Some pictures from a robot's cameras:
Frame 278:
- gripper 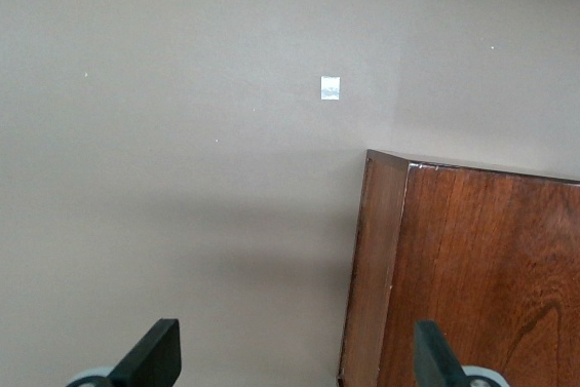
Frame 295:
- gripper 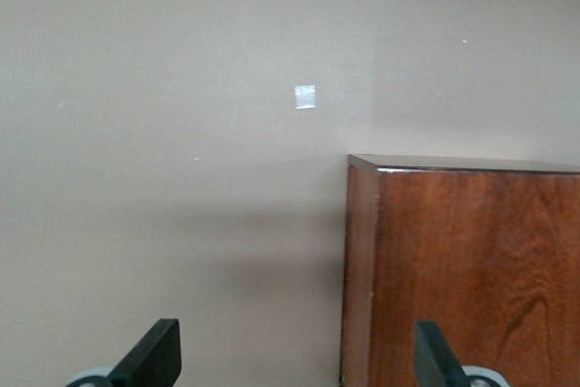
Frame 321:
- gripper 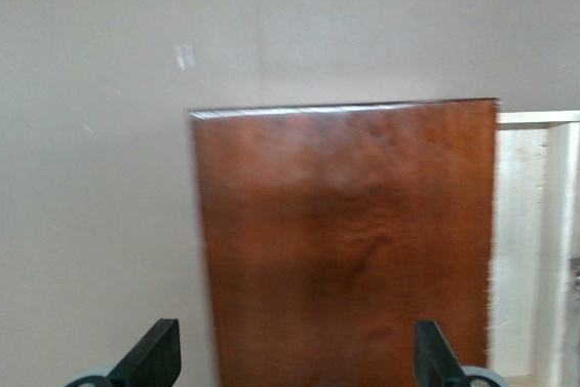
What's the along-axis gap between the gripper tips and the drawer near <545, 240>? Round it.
28 cm
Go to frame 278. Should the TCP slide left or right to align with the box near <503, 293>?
right
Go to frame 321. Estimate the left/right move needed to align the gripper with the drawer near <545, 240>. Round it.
26 cm right
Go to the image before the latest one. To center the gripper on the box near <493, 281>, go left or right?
right
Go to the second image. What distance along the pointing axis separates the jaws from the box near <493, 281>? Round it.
19 cm
